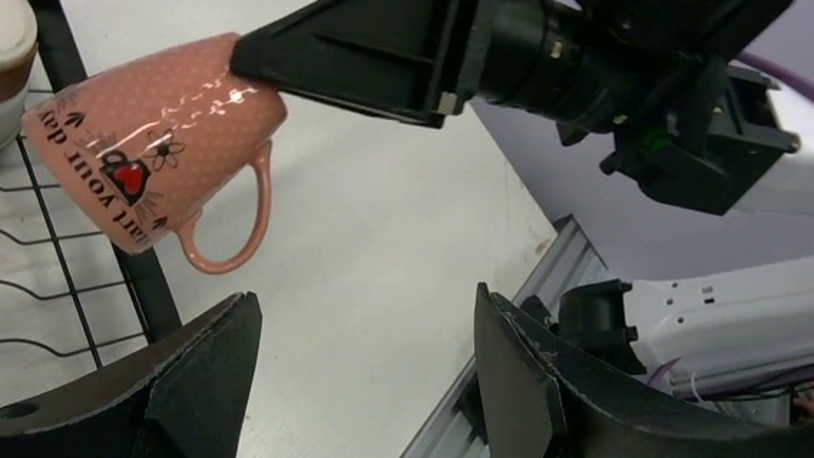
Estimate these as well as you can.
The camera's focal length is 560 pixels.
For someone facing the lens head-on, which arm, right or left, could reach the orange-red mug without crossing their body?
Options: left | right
right
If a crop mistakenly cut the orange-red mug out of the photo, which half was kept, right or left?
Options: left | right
right
